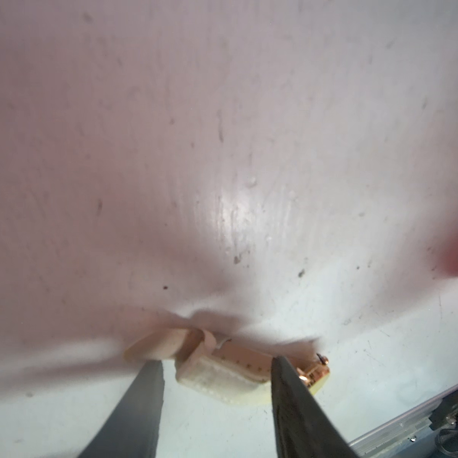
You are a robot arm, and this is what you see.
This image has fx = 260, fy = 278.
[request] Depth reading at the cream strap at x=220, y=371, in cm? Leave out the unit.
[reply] 9.2
